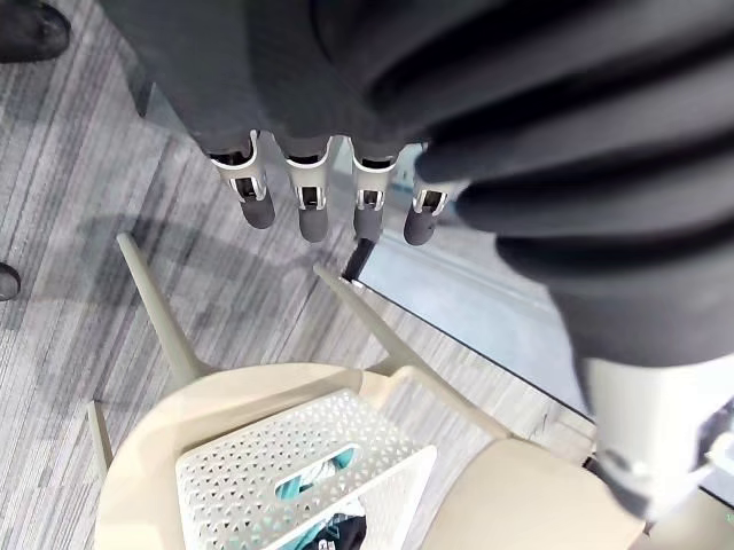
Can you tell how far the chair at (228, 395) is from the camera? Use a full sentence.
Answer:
The range from the camera to the chair at (228, 395) is 300mm.
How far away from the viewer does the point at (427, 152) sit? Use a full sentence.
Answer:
The scene depth at the point at (427, 152) is 89mm.
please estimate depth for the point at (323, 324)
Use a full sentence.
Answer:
The camera is separated from the point at (323, 324) by 894mm.
